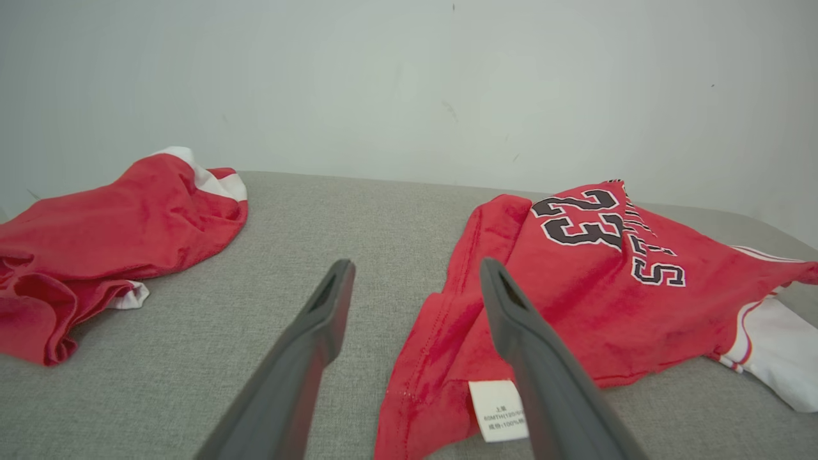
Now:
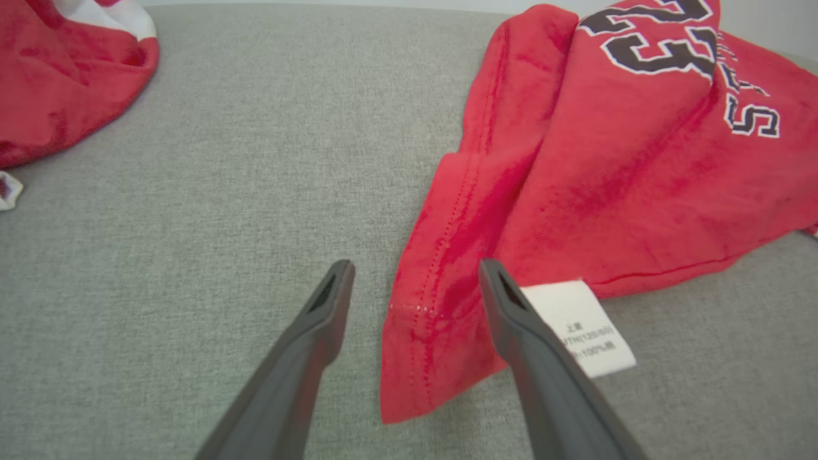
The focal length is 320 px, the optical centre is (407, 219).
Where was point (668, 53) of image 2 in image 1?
[585, 231]
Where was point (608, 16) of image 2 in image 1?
[549, 204]
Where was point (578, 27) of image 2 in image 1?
[530, 208]
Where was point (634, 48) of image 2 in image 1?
[563, 227]
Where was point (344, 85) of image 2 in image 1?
[369, 242]
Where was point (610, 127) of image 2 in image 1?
[539, 280]
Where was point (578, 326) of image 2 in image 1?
[503, 408]
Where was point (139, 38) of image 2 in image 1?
[238, 201]
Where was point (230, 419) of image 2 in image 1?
on the gripper
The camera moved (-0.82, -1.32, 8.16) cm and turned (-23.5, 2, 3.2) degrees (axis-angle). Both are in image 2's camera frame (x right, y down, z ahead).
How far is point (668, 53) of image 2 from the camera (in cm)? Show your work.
Same point in image 1: (585, 231)
Lens distortion: too large to triangulate
Estimated depth ≈ 17.5 cm
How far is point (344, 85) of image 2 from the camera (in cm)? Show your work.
Same point in image 1: (369, 242)
Lens distortion: small
Without the rotation = (369, 242) rotated by (23.5, -2, -3.2) degrees = (353, 109)
Parallax in y = 109 − 85 = 24 px
Pixels from centre = 109 − 219 = -110 px
Depth = (focal length × move down − pixels from centre × move ahead) ÷ parallax = (320 × (-1.32) − (-110) × 8.16) ÷ 24 = (-422.4 − (-897.6)) ÷ 24 = 475.2 ÷ 24 = 19.8 cm
